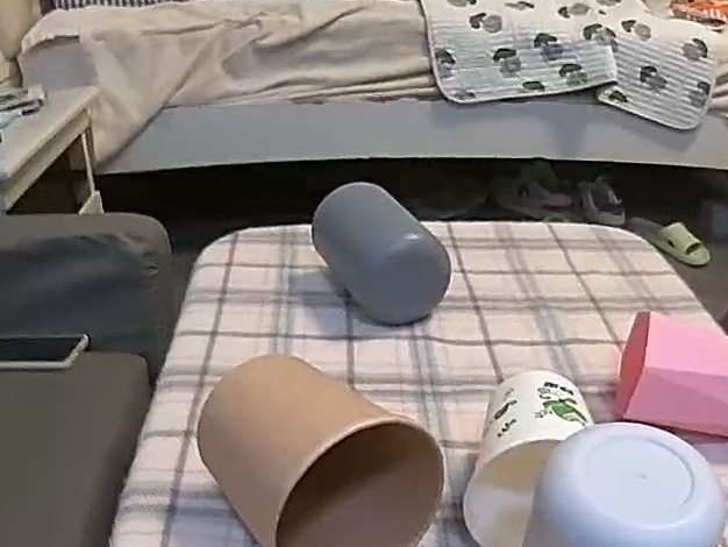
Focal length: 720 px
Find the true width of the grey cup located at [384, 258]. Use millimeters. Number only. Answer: 68
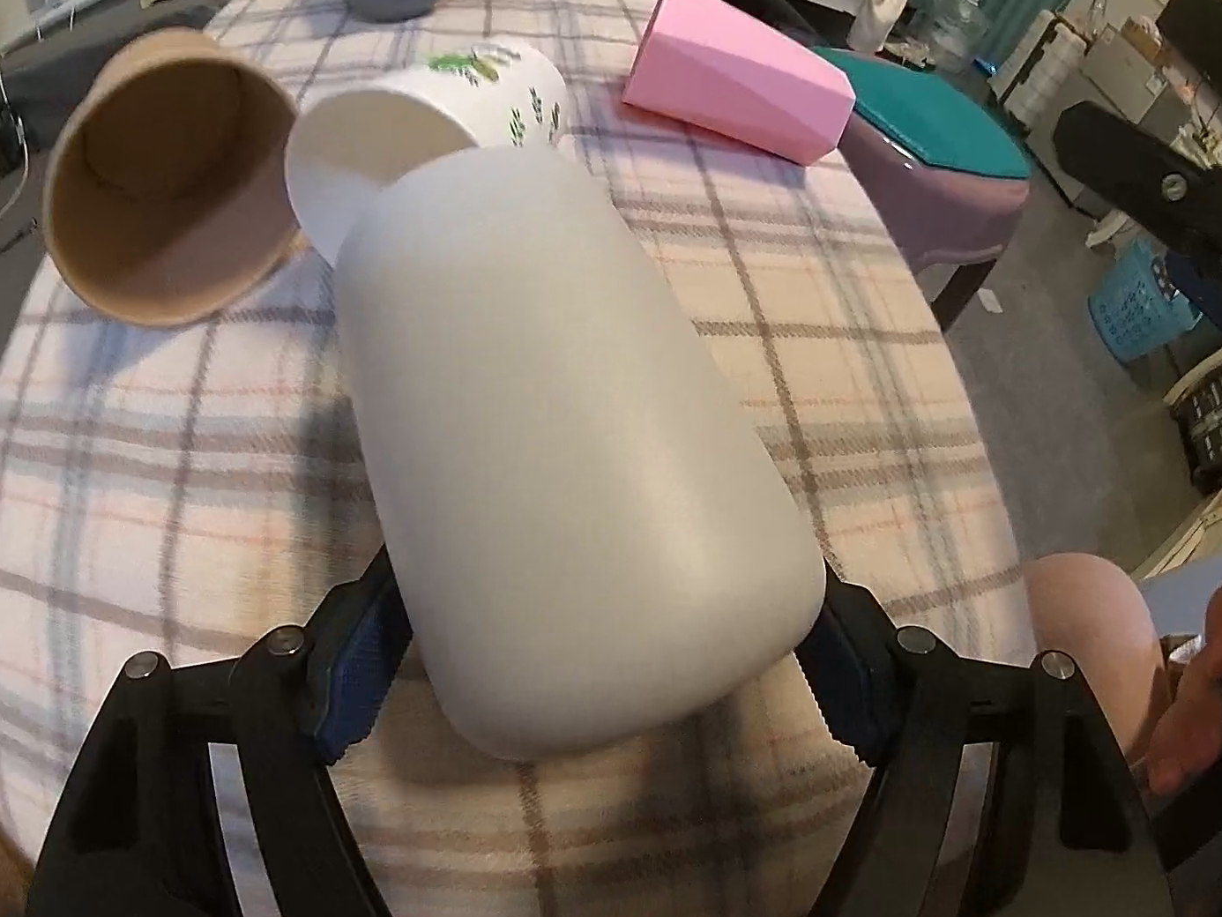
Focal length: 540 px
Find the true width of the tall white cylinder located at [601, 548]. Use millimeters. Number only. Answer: 60
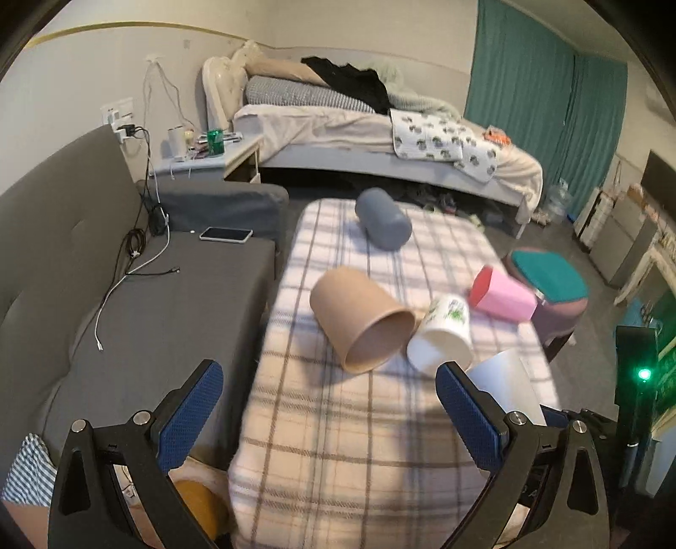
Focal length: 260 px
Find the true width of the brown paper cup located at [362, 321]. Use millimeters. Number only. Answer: 72
